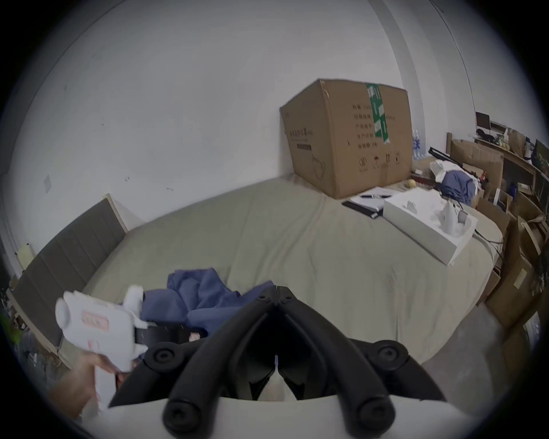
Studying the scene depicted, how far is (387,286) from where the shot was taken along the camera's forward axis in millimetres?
265

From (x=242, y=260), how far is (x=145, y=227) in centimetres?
97.9

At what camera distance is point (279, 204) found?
720 mm

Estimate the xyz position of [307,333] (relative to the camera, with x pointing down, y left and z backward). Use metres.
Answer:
(0.051, -0.015, -0.061)

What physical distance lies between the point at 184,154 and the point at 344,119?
0.999m

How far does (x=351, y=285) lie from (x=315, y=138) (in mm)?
621

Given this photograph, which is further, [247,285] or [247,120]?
[247,120]

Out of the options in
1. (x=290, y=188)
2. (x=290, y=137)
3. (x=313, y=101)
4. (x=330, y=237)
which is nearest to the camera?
(x=330, y=237)

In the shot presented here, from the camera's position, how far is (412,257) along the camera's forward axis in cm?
29.9

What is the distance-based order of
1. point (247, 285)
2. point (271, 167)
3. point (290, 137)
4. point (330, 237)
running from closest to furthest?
point (247, 285) → point (330, 237) → point (290, 137) → point (271, 167)

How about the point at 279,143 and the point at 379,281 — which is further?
the point at 279,143

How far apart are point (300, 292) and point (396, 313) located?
0.202m

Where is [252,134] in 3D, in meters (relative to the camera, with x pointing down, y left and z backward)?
(-0.581, 0.148, -1.007)

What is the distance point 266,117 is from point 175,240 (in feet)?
3.101

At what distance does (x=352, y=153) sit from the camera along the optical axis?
0.577 m

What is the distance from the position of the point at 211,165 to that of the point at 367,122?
38.30 inches

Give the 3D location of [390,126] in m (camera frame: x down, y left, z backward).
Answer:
(-0.425, -0.531, -0.538)

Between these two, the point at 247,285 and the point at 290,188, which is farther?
the point at 290,188

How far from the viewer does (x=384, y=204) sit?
0.449m

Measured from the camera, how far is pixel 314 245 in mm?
438

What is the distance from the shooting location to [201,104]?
0.831 metres

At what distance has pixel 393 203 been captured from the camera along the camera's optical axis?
41.6 cm

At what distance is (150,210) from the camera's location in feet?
3.475
